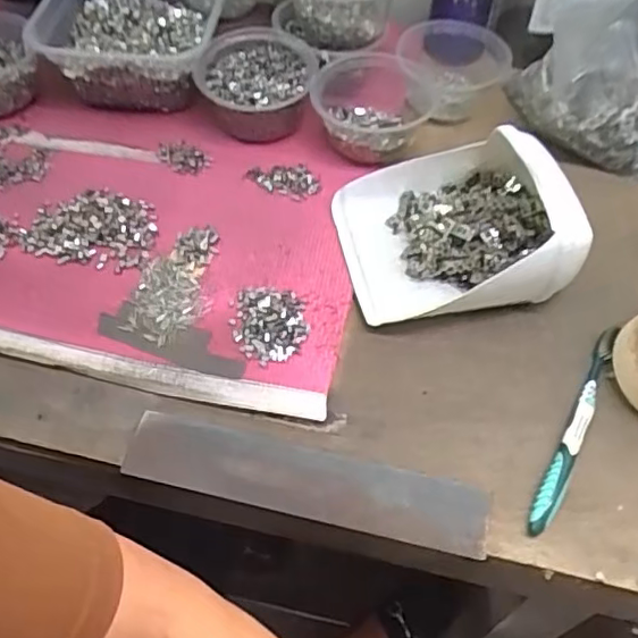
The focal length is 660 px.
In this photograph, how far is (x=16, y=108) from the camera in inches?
25.31

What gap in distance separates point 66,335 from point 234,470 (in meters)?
0.17

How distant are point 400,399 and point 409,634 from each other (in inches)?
20.15

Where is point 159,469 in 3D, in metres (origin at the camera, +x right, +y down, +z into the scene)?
(-0.108, 0.102, 0.450)

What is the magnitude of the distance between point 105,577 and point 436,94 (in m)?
0.54

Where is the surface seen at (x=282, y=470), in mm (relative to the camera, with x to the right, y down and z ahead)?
(-25, 104, 455)

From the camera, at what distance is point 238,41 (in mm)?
651

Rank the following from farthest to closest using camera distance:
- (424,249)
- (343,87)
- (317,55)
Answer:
(343,87), (317,55), (424,249)

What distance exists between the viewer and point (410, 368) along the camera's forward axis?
20.00 inches

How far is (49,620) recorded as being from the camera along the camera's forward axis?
282mm

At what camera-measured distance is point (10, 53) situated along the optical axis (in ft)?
2.13

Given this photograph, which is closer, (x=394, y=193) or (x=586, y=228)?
(x=586, y=228)

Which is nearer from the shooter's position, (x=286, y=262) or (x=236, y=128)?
(x=286, y=262)

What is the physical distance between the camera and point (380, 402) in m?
0.49

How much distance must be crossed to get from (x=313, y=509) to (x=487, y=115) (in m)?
0.46

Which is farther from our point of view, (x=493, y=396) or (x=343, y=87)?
(x=343, y=87)

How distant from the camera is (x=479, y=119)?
0.69m

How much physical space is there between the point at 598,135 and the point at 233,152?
346 millimetres

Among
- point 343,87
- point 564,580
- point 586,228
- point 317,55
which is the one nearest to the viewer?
point 564,580

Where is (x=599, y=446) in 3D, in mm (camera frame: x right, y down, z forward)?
(198, 90, 469)

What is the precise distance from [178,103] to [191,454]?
356 millimetres

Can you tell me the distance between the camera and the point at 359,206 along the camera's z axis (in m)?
0.57

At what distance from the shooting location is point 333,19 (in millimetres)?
640
